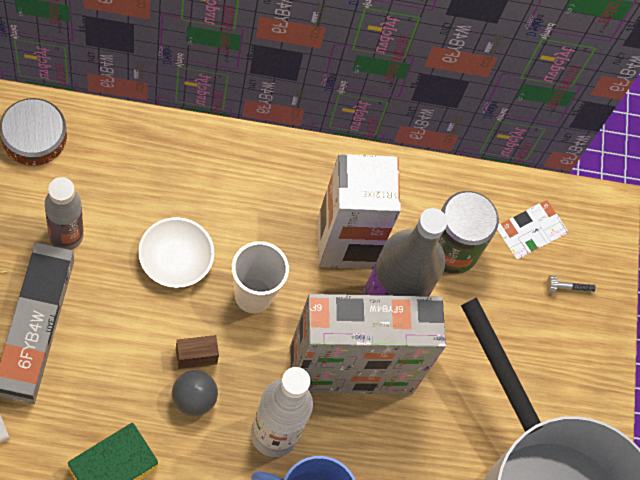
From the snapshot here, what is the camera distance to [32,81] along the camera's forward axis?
2277mm

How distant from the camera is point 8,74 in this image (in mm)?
2264

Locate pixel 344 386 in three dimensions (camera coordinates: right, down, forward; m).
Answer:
(0.030, 0.181, 1.700)

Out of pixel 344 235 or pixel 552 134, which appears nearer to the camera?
pixel 344 235

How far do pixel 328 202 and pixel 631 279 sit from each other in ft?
1.437

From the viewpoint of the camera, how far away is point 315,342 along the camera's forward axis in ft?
5.054

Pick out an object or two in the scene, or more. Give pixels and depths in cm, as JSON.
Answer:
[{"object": "bottle", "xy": [282, 413], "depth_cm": 154.1}, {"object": "card", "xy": [532, 229], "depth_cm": 185.1}]

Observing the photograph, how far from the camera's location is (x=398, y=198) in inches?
64.11

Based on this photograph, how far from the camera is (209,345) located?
1691 mm

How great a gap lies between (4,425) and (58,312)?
15.4 centimetres

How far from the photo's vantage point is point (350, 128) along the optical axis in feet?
7.534

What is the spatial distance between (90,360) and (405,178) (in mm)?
486

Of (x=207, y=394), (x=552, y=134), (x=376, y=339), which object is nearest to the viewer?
(x=376, y=339)

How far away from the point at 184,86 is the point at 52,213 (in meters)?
0.621

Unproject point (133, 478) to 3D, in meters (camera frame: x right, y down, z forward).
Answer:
(-0.220, 0.281, 1.624)

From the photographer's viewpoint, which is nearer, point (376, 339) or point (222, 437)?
point (376, 339)

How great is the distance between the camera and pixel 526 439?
1678 mm

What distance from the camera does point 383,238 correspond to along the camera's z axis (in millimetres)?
1702
